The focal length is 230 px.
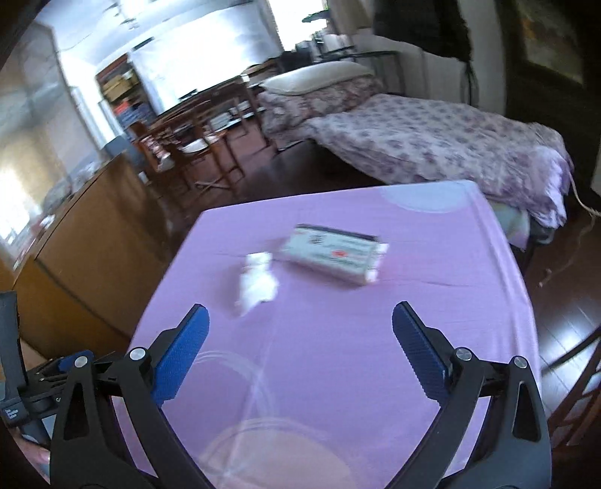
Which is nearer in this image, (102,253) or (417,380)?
(417,380)

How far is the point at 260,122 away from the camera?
1.857 meters

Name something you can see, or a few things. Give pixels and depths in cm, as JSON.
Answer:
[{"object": "flat printed box", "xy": [332, 254], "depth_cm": 23.1}, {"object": "lilac-covered bench", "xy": [338, 338], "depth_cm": 18.9}, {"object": "crumpled white tissue", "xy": [257, 280], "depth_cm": 23.3}]

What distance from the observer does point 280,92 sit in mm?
1169

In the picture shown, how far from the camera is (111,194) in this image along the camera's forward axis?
2.611ft

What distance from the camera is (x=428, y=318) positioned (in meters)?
0.173

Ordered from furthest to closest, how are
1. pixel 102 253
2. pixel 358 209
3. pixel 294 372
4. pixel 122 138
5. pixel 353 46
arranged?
pixel 122 138 > pixel 353 46 > pixel 102 253 > pixel 358 209 > pixel 294 372

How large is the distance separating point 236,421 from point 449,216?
31.8cm

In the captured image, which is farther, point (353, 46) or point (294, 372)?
point (353, 46)

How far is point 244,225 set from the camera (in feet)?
1.152

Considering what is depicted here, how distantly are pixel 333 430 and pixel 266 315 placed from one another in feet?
0.433

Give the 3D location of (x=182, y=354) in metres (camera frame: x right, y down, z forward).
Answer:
(-0.050, 0.047, 0.079)

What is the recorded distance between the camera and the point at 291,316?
21.9 centimetres

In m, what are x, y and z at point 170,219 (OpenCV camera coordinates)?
(-1.048, -0.176, 1.637)

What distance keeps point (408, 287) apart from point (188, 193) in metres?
1.977

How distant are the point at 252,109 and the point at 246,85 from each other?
234mm

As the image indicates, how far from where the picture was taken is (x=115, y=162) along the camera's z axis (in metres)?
0.926

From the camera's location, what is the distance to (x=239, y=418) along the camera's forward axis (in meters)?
0.156
